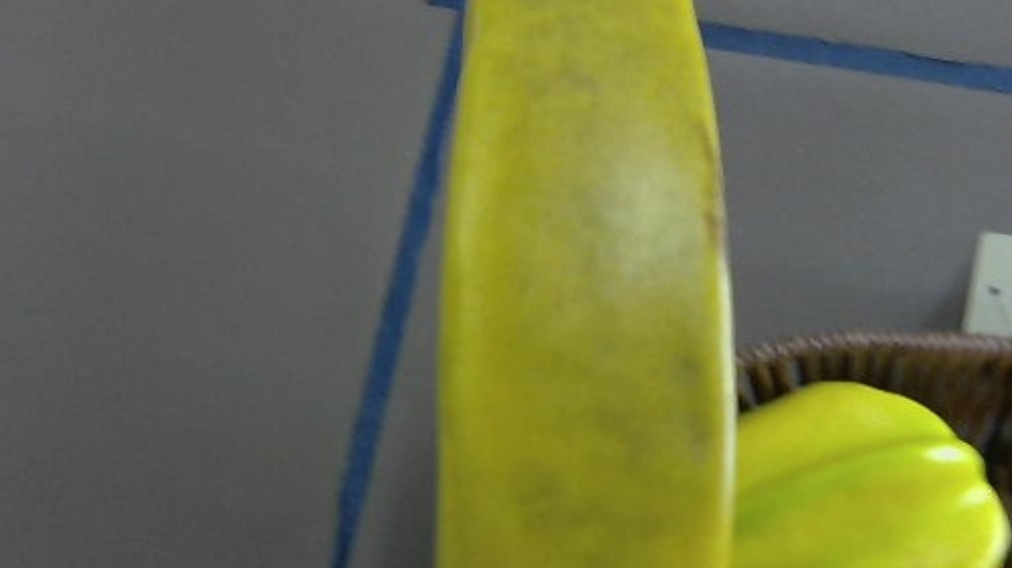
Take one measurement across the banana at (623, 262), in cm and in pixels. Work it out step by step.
True size ≈ 3.4 cm
Edges: (445, 259), (726, 265)
Size in pixels = sqrt((726 - 445)^2 + (265 - 259)^2) = 281 px
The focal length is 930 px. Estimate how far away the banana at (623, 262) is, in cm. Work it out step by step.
Distance from the camera = focal length * true size / size in pixels = 930 * 3.4 / 281 = 11.3 cm
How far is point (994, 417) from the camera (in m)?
0.281
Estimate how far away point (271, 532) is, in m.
0.331
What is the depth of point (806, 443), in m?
0.255
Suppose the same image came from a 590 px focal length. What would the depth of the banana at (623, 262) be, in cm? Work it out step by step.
Distance from the camera = focal length * true size / size in pixels = 590 * 3.4 / 281 = 7.1 cm
